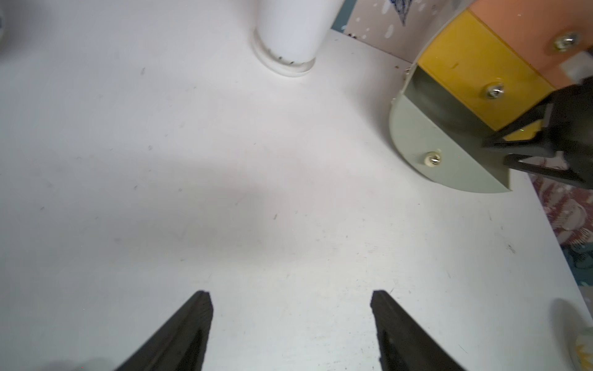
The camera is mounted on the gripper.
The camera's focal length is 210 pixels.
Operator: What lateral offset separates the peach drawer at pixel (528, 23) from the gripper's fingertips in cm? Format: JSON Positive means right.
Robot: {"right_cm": 29.5}
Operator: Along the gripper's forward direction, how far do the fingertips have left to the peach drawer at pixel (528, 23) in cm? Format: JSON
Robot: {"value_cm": 25.2}
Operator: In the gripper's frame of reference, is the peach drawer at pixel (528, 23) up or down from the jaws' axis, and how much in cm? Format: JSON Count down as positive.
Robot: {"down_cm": -13.5}
